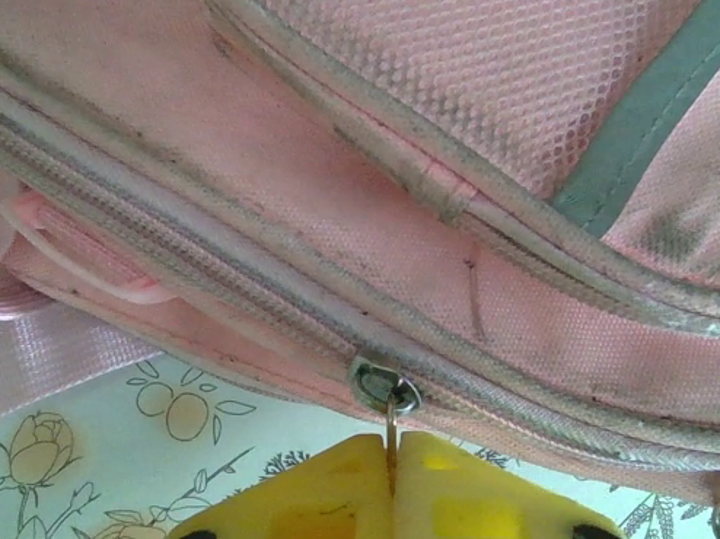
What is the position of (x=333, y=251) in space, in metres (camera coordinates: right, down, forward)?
(-0.004, -0.003, 0.085)

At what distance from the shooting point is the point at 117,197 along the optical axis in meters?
0.082

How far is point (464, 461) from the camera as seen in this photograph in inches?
3.17

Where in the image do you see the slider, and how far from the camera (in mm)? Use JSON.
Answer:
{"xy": [386, 386], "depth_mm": 89}

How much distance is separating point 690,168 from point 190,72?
0.076 m

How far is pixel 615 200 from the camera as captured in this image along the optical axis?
0.079 meters

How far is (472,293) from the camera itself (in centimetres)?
8.6

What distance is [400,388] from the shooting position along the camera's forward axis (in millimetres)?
89

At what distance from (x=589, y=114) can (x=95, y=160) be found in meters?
0.072

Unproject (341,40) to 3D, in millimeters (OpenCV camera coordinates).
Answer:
(-2, -32, 77)

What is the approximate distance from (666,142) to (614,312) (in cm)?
2.7

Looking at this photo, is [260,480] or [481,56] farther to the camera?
[260,480]

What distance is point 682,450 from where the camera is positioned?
89 mm

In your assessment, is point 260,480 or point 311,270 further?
point 260,480

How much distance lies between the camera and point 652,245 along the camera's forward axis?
8.2 cm

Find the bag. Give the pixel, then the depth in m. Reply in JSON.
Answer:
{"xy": [526, 82], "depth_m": 0.080}

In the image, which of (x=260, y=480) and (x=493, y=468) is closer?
(x=493, y=468)

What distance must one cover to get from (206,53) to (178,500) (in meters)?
0.120

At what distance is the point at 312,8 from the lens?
78mm
